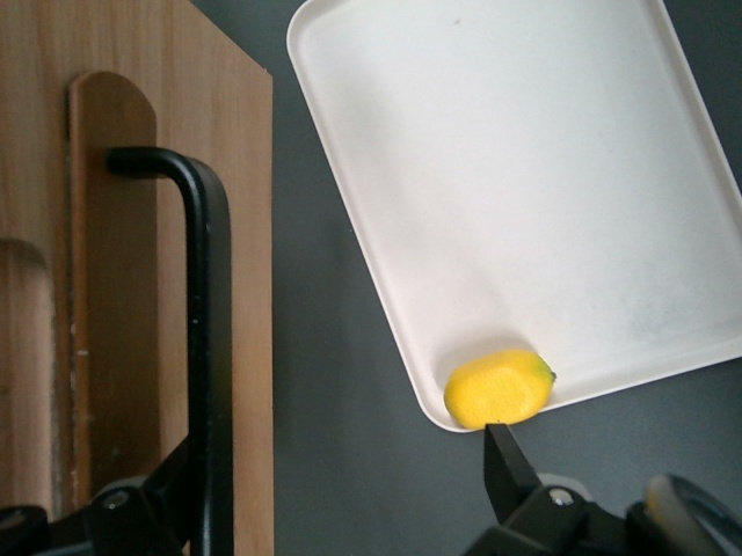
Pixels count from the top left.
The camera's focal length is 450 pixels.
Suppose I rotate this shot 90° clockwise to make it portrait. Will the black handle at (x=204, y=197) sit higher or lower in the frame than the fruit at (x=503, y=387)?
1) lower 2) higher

2

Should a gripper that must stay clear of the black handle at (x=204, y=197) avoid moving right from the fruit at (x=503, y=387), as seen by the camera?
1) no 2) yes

1

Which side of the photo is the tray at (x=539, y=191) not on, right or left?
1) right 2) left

2

